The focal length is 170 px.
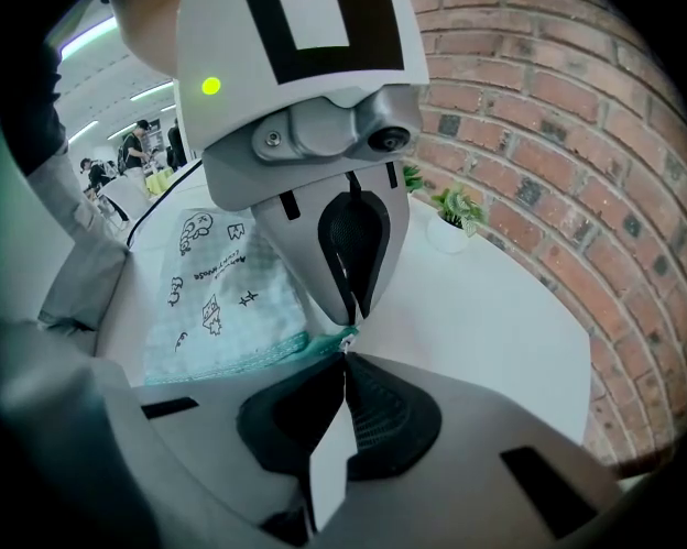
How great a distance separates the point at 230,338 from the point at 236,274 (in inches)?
1.92

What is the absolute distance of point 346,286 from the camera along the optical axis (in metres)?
0.12

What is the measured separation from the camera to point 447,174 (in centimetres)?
27.3

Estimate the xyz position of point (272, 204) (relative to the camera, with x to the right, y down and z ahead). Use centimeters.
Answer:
(-4.0, -4.0, 8.5)

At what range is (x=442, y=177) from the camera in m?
0.29

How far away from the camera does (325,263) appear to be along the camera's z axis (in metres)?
0.11

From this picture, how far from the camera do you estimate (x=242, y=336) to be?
98 mm

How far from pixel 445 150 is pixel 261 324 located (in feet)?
1.33

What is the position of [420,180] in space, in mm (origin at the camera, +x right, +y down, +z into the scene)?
(124, -151, 234)

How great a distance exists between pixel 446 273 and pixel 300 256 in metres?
0.17

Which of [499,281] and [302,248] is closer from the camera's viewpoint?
[302,248]

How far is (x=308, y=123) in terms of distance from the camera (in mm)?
60

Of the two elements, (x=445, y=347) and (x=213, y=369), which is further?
(x=445, y=347)

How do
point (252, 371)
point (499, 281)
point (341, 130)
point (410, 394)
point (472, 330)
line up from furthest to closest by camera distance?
point (499, 281)
point (472, 330)
point (252, 371)
point (341, 130)
point (410, 394)

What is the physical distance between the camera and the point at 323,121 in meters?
0.06

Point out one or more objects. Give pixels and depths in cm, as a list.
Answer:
- pouch [216,295]: 10.7 cm

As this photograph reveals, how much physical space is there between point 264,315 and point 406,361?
0.361ft

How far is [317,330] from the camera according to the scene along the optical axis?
0.13 meters
